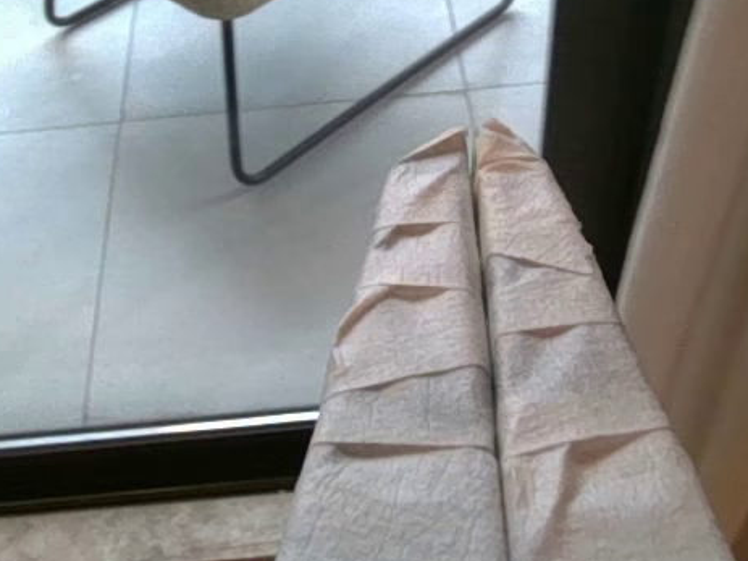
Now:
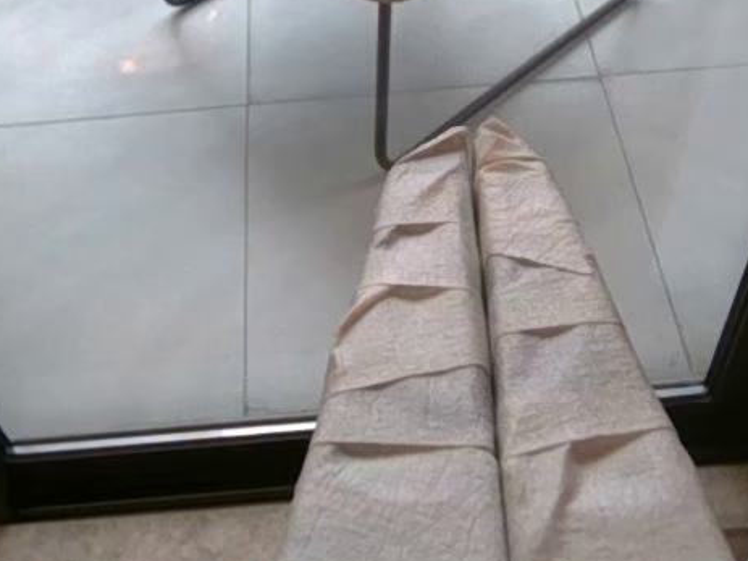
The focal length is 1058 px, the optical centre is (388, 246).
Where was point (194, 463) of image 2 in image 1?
[22, 473]
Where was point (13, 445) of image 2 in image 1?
out of view
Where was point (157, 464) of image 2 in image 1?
out of view
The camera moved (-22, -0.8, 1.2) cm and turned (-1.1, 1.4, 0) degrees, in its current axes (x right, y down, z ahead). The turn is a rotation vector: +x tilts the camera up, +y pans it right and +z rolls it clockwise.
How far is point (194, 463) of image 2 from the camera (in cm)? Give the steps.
Same point in image 1: (22, 473)
Lens distortion: small
Without the rotation = (22, 473) rotated by (1.1, -1.4, 0) degrees = (-6, 454)
Disparity in x = -6 - 194 = -200 px
Pixels from centre = -6 - 388 = -394 px
Depth = (focal length * move right - pixels from centre * move ahead) / disparity = (1058 * (-22) - (-394) * 1.2) / (-200) = (-23276 - (-472.8)) / (-200) = -22803.2 / (-200) = 114.0 cm
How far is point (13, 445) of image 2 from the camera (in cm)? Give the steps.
Same point in image 1: out of view, so can't triangulate
Depth ≈ 115.0 cm
